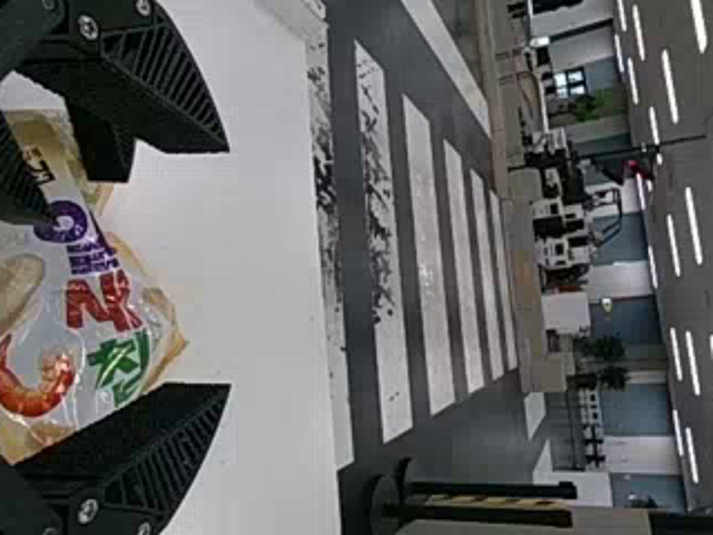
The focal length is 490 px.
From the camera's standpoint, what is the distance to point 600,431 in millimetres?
12630

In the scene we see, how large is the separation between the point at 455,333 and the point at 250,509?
3.46 m

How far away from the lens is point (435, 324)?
3.47 m

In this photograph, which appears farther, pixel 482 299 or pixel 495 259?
pixel 495 259

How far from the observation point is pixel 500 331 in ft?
17.72

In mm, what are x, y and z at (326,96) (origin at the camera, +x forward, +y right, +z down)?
(2418, -144, -848)

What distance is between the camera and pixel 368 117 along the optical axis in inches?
112.66

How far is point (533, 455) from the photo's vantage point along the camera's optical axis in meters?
6.38

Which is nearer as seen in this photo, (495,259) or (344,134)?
(344,134)

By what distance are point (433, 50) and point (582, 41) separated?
10.84 metres

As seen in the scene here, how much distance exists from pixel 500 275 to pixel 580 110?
9470 millimetres

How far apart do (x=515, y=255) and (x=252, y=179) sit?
6.68 meters

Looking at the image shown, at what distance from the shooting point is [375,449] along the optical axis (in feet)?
7.92

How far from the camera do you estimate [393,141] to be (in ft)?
10.38

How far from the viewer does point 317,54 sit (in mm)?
2394

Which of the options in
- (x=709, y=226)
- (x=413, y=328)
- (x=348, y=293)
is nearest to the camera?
(x=348, y=293)

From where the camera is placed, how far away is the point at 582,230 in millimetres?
9104

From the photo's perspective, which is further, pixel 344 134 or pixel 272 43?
pixel 344 134

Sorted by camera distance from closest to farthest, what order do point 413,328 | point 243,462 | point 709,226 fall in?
point 243,462, point 413,328, point 709,226

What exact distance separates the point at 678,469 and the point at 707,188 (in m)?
8.89

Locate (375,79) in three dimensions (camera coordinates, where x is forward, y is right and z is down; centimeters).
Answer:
(303.3, 12.5, -118.6)

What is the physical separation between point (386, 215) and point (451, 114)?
225.9 centimetres

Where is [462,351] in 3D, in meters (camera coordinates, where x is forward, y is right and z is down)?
(3.962, 0.884, 0.694)
